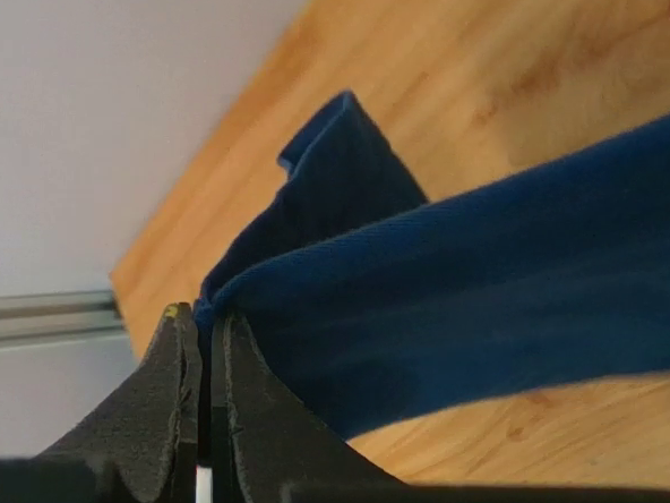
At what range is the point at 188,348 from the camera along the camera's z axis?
11.7 centimetres

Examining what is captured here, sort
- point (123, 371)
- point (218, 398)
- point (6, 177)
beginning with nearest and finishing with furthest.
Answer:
point (218, 398) < point (6, 177) < point (123, 371)

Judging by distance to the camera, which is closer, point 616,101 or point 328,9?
point 616,101

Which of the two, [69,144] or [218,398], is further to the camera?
[69,144]

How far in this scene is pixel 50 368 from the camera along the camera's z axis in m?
0.580

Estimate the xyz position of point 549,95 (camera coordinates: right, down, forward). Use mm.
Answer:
(87, -65, 321)

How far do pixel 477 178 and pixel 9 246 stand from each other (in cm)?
33.4

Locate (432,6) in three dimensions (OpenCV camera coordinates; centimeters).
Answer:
(4.5, -11.7, 35.9)

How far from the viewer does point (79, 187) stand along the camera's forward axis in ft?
1.562

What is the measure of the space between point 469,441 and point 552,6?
19.4cm

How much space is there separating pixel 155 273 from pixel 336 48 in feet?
0.759

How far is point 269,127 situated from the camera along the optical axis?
1.461 feet

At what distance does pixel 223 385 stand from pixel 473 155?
26.6cm

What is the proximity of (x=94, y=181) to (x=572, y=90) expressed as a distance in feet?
1.002

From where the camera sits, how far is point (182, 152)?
0.491m

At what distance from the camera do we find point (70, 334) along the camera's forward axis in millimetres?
599

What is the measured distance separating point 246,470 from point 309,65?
0.371 meters

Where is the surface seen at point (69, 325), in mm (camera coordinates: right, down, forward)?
(-224, 63, 594)

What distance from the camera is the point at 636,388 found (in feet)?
0.986

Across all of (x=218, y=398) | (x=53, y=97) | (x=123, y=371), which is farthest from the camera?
(x=123, y=371)

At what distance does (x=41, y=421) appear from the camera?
553mm

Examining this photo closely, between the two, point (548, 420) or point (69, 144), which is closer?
point (548, 420)

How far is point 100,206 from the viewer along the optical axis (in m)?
0.506
